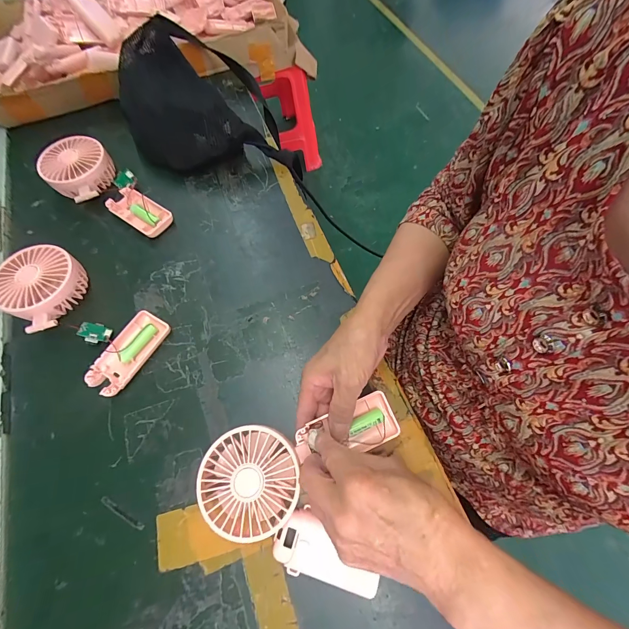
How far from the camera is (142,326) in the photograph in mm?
373

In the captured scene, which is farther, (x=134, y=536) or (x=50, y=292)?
(x=50, y=292)

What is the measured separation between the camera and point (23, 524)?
0.306 meters

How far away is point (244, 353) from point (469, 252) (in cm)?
25.3

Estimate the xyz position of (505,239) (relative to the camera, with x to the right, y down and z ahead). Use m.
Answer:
(0.142, -0.056, 0.230)

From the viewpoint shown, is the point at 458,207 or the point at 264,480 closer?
the point at 264,480

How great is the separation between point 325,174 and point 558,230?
1463 mm

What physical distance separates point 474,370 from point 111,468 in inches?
14.23

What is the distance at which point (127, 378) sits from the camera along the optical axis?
0.349 metres

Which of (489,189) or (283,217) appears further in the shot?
(283,217)

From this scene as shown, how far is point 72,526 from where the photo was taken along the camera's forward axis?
30.6cm

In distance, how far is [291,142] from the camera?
1400mm

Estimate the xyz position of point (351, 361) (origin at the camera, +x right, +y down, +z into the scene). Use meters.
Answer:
(0.032, 0.040, 0.275)

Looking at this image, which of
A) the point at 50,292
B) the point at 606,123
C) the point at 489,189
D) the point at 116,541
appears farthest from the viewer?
the point at 50,292

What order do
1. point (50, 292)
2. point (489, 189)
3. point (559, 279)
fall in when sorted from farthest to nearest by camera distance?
point (50, 292) > point (489, 189) > point (559, 279)

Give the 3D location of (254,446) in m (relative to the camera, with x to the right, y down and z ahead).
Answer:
(-0.052, 0.115, 0.283)

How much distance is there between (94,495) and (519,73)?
1.631 feet

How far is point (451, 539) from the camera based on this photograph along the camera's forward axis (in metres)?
0.201

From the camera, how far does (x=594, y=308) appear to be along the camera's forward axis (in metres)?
0.185

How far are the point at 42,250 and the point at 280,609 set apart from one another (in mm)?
453

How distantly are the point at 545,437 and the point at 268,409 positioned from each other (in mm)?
243

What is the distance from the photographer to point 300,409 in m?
0.304

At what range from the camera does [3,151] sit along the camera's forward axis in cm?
49.6
